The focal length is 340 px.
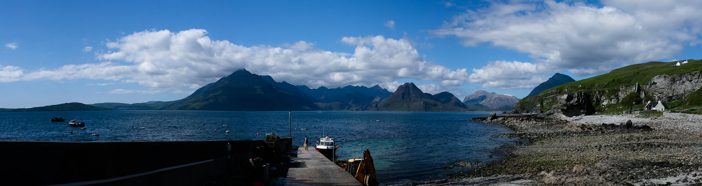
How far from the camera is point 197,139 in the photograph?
6262 cm

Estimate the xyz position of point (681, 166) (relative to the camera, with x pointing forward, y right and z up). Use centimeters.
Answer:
(1872, 1808, -402)

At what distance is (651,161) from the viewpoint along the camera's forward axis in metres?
20.9

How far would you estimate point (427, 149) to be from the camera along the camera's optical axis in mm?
45625

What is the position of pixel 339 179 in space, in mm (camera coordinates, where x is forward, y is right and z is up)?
(19672, -643, -4991)

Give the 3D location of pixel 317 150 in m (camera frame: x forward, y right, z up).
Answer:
(39.12, -3.79, -6.52)

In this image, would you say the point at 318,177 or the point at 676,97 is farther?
the point at 676,97

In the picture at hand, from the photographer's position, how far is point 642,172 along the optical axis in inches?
705

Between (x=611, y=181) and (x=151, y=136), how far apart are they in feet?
231

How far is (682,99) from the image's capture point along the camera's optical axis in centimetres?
7444

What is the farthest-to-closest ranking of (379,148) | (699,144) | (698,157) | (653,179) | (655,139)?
(379,148) > (655,139) > (699,144) > (698,157) > (653,179)

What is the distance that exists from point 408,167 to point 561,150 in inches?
612

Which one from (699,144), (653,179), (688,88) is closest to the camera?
(653,179)

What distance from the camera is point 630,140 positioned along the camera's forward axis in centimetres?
3488

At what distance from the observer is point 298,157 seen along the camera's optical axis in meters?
31.0

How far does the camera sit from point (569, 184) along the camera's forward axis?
16.5 meters

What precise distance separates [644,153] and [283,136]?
55.9 meters

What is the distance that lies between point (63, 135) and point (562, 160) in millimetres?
84444

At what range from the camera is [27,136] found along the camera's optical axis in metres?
64.2

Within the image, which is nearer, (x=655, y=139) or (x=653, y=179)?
(x=653, y=179)

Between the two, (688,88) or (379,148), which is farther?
(688,88)

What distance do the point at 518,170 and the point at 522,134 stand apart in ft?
128

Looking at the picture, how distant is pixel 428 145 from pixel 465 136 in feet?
62.4
